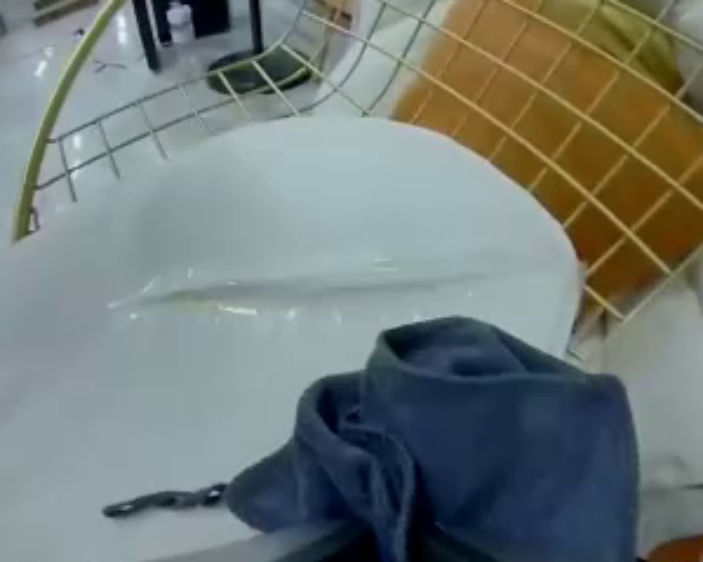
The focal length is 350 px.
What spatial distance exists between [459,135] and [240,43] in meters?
1.766

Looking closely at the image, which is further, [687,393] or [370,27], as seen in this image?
[370,27]

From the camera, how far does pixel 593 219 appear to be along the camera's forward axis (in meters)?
0.336

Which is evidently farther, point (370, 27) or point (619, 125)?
point (370, 27)

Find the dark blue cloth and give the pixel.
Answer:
(476, 440)

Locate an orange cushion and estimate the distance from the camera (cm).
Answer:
(586, 104), 30.5 cm

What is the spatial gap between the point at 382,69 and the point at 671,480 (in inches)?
26.67

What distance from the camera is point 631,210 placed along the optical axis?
300mm

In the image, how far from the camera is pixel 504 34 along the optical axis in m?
0.346

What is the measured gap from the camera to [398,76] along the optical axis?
1.622 ft

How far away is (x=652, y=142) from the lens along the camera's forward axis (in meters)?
0.269

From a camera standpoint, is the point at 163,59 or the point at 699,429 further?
the point at 163,59

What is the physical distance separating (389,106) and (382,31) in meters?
0.125

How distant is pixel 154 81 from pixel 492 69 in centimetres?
161.3

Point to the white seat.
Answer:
(233, 330)

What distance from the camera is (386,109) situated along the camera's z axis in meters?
0.518

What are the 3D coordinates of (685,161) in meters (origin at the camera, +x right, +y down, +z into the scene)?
(0.308, -0.130, 0.252)

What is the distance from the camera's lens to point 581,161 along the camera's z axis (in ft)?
1.070

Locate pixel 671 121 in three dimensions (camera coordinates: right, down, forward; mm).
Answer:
(289, -166, 251)

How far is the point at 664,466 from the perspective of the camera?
276 mm
